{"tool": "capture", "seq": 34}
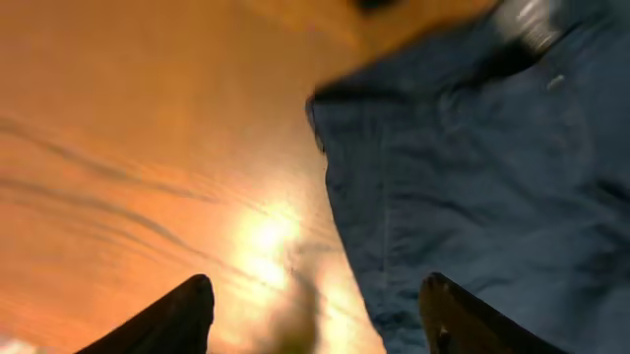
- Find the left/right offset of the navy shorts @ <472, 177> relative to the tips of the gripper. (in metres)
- 0.149 m right
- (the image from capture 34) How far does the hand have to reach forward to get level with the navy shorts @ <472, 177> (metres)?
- about 0.202 m
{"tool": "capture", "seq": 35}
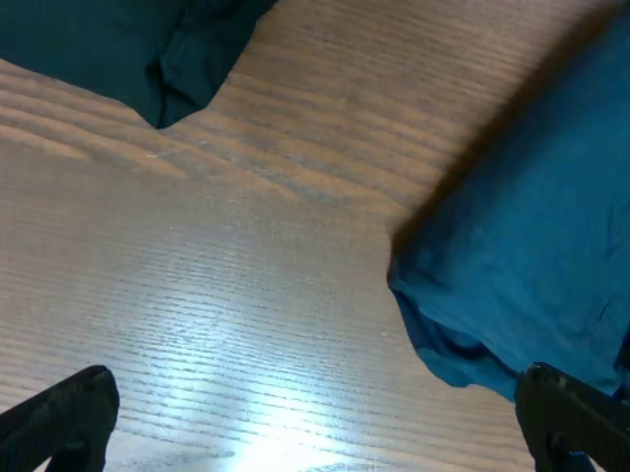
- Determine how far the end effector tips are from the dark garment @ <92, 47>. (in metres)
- about 0.215 m
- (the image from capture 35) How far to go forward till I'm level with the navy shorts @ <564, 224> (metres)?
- about 0.187 m
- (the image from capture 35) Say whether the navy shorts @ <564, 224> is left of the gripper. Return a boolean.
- false
